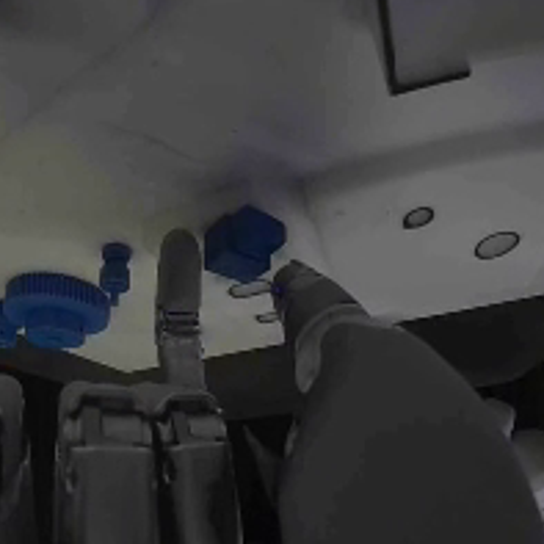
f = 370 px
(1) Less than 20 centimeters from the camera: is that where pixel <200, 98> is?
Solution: yep
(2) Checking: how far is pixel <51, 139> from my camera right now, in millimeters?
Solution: 102 millimeters
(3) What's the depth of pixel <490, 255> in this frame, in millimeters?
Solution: 169 millimeters
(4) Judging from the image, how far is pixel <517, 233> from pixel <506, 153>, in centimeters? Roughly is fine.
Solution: 5 centimeters
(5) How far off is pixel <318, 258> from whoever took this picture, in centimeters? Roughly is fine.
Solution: 18 centimeters
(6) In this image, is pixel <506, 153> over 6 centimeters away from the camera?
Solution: yep
